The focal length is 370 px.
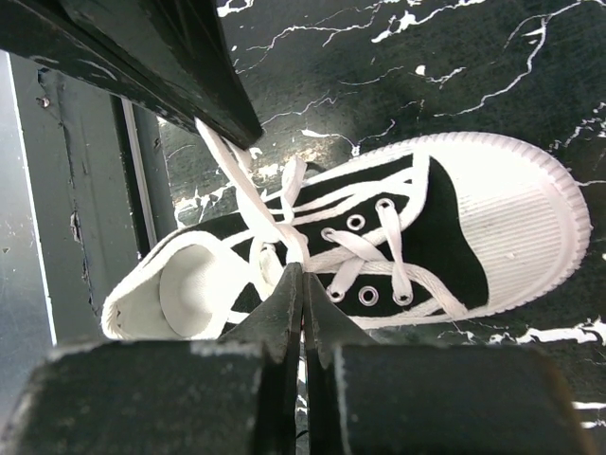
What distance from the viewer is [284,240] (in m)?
0.163

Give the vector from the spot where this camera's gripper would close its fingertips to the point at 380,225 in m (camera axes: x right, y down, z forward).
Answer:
(0.036, -0.022, 0.022)

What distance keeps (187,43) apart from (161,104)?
1.9 centimetres

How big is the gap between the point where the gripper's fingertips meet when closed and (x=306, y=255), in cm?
1.6

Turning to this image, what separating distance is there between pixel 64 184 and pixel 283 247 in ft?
0.884

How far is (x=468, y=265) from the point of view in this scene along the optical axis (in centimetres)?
16.2

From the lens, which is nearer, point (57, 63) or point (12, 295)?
point (57, 63)

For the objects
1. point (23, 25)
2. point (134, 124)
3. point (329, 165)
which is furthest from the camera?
point (134, 124)

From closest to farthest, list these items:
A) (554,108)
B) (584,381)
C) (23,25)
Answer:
(584,381), (23,25), (554,108)

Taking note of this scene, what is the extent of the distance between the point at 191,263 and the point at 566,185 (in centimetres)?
20.0

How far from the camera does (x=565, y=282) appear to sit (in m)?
0.183

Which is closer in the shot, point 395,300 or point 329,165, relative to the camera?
point 395,300

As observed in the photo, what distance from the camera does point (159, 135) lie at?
0.295m

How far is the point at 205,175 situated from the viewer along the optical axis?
273mm

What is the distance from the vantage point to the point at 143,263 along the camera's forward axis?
200 mm

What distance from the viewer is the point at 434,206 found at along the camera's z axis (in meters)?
0.169

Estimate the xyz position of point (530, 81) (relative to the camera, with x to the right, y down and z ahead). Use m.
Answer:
(0.115, -0.077, 0.188)

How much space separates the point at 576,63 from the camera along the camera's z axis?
18.0cm

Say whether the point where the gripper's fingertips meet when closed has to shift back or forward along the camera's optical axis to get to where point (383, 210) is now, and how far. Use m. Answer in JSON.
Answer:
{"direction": "forward", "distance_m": 0.022}

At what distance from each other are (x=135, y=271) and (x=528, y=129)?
8.64 inches

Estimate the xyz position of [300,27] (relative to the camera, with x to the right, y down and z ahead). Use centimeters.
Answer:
(-0.4, -13.3, 24.1)

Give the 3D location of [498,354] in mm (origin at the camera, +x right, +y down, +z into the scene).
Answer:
(18, 11, 34)

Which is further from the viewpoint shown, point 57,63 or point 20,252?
point 20,252

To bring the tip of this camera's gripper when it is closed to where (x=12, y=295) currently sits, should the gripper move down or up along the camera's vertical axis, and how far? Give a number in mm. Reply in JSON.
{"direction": "down", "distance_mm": 44}

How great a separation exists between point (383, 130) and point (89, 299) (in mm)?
281

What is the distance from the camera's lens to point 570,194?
0.490 ft

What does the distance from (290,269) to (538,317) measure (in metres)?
0.137
